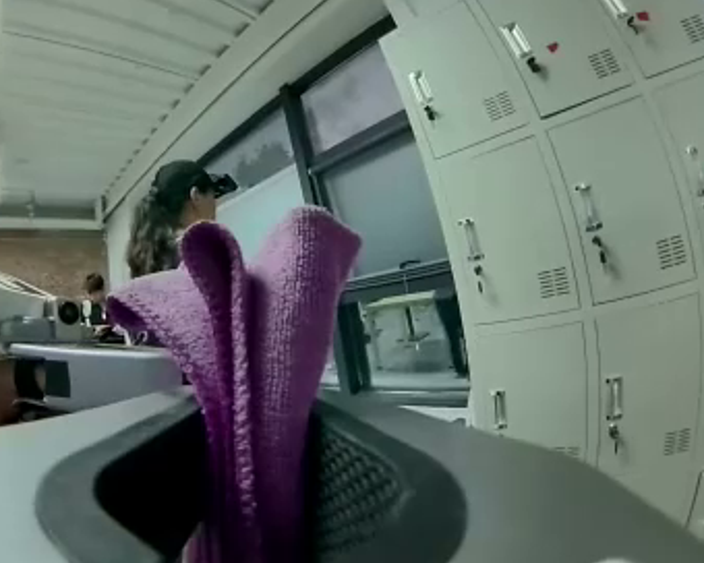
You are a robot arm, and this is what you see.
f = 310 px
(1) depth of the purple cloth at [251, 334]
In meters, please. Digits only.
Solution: 0.09
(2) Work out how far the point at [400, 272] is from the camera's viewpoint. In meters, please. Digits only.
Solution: 1.89
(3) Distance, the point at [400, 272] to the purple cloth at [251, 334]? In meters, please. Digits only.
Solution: 1.83
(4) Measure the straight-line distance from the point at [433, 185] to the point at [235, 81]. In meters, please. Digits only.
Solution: 1.94
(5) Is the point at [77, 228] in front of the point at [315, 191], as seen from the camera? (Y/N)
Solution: N
